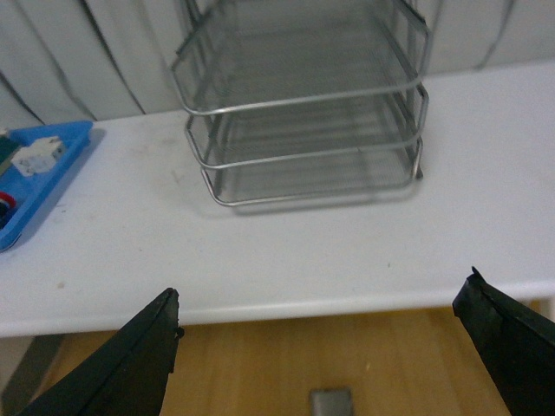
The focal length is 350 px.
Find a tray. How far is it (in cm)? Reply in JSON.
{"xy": [255, 54], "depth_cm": 62.2}
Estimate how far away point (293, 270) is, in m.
0.386
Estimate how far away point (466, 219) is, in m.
0.403
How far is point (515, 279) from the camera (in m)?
0.340
